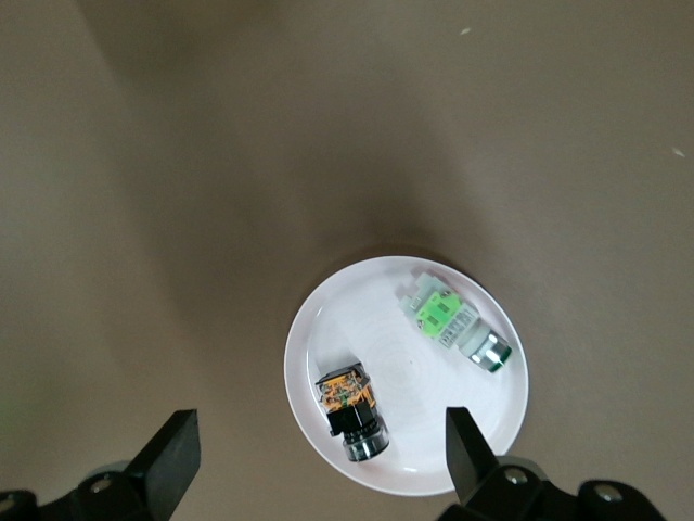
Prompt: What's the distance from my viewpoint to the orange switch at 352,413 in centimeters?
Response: approx. 30.9 centimetres

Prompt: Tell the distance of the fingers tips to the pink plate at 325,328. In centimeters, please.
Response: approx. 17.2 centimetres

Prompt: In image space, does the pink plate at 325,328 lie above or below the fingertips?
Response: above

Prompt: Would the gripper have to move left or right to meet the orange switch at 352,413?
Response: right

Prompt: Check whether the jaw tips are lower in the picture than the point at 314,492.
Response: no

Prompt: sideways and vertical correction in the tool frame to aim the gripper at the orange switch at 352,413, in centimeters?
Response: 1.5 centimetres right and 6.8 centimetres down

